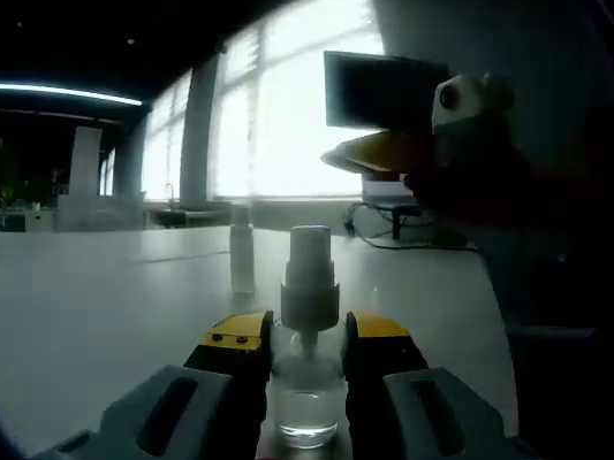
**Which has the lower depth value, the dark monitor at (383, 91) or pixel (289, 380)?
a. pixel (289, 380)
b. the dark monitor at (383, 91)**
a

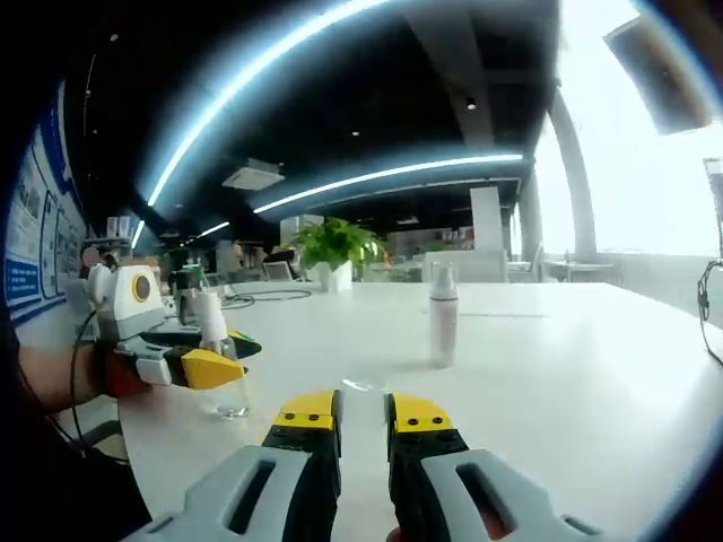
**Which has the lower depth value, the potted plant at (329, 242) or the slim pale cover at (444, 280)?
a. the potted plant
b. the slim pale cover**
b

